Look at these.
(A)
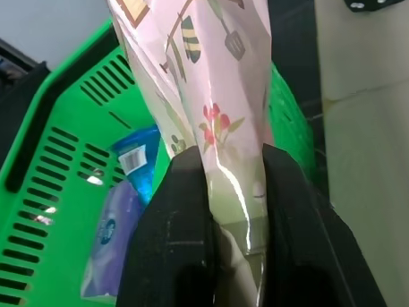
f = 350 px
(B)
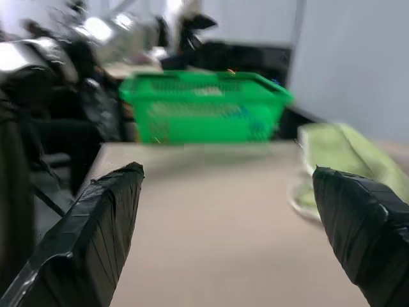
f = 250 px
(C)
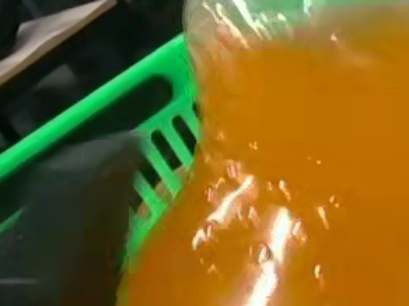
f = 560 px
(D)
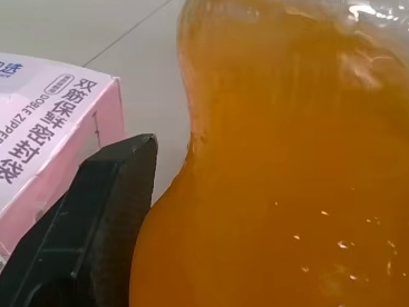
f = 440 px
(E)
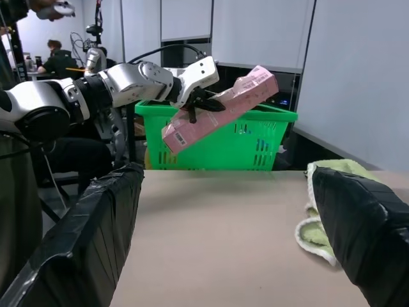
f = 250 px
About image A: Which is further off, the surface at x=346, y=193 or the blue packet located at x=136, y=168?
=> blue packet located at x=136, y=168
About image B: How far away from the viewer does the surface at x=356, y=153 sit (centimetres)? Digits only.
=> 38.8
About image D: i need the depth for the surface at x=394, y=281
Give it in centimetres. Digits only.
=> 6.6
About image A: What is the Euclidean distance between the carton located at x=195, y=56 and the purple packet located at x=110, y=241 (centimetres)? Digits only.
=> 30.7
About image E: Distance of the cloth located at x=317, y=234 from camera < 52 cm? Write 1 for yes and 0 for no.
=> 1
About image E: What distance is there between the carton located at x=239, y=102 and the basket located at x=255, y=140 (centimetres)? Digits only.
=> 11.7
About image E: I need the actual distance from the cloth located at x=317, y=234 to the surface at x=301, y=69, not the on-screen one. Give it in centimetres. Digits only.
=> 99.1
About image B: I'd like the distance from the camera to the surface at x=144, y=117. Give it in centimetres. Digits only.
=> 58.4
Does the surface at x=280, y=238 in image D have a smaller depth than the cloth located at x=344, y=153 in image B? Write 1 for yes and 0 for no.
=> 1
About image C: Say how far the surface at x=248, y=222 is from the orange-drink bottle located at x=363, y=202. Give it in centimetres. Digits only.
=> 1.7
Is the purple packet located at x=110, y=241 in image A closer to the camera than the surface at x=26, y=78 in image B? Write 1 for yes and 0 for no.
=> 0
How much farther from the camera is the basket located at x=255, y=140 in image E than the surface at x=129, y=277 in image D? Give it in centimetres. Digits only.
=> 52.0
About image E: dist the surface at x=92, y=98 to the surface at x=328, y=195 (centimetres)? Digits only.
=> 37.1
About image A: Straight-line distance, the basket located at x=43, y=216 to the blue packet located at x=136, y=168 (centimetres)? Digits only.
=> 10.2
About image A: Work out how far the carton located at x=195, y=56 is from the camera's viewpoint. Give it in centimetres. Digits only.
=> 6.7
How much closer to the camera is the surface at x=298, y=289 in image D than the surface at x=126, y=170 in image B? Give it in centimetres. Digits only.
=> 2.9
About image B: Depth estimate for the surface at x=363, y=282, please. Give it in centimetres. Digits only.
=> 7.0
